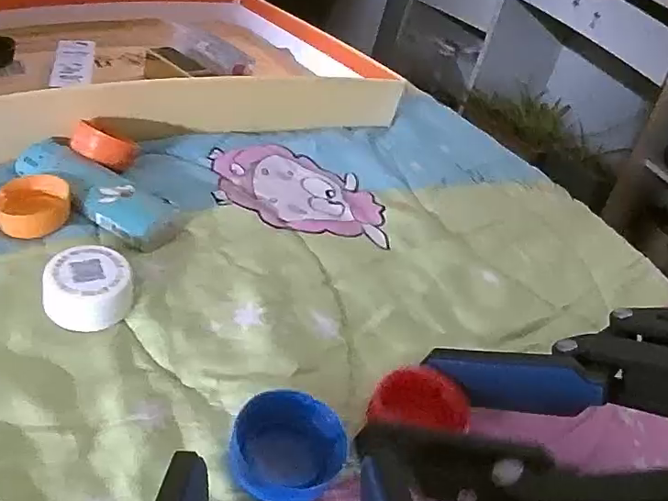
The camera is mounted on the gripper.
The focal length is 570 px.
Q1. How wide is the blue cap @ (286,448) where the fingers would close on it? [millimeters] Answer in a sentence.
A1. A gripper closing on the blue cap @ (286,448) needs an opening of about 30 millimeters.

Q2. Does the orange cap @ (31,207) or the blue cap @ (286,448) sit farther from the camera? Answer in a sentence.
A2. Of the orange cap @ (31,207) and the blue cap @ (286,448), the camera is farther from the orange cap.

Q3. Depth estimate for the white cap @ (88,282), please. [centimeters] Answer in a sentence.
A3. From the viewpoint of this photo, the white cap @ (88,282) is 16.9 centimeters away.

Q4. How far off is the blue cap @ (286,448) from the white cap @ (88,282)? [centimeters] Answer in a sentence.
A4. Going straight from the white cap @ (88,282) to the blue cap @ (286,448) covers 8.0 centimeters.

